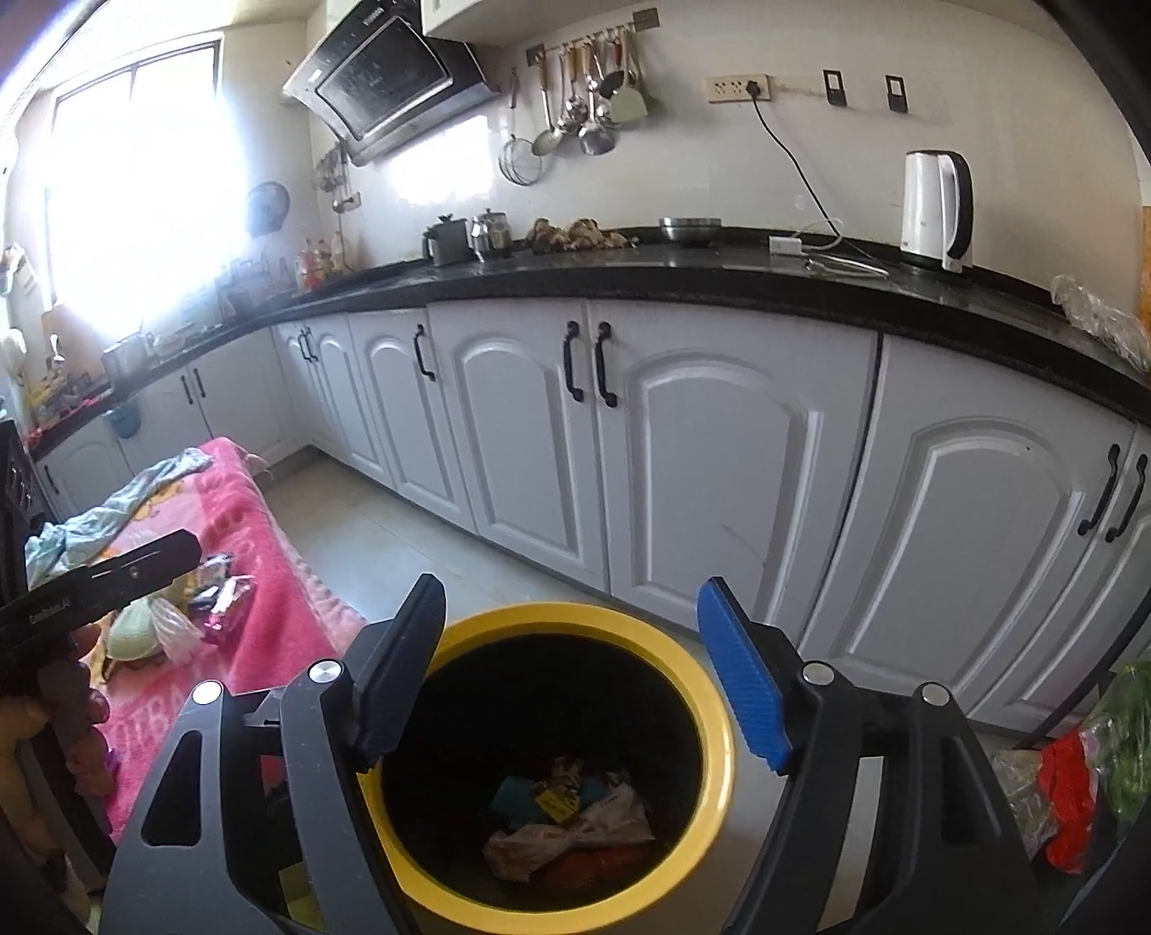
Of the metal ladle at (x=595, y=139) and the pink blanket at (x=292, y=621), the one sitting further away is the metal ladle.
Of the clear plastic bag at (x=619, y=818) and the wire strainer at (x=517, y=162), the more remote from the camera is the wire strainer.
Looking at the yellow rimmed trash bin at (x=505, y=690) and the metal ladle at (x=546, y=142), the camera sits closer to the yellow rimmed trash bin.
